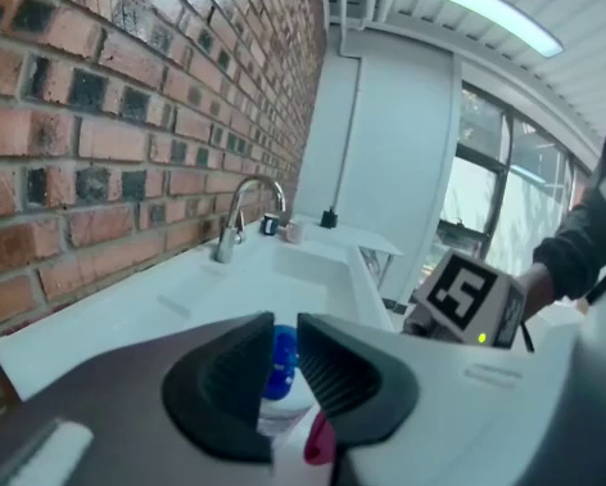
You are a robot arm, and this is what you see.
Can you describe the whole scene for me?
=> A gripper with dark fingers is in the foreground, near a blue item, in a room with a white sink and counter along a brick wall. On the right, a person's arm is next to a device with a black and white square marker, and there are windows behind it. A long light is on the ceiling.
Can you tell how far the spot at column 280, row 359 is from the camera?
=> roughly 0.14 meters
Out of the spot at pixel column 181, row 278 and the spot at pixel column 367, row 127, which is closer in?
=> the spot at pixel column 181, row 278
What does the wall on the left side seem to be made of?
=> Red and dark bricks
distance camera the spot at pixel column 329, row 73
=> roughly 1.44 meters
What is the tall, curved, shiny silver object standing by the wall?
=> It is a faucet with a gooseneck spout.
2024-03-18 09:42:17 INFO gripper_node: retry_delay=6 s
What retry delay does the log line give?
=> The retry delay is 6 s.
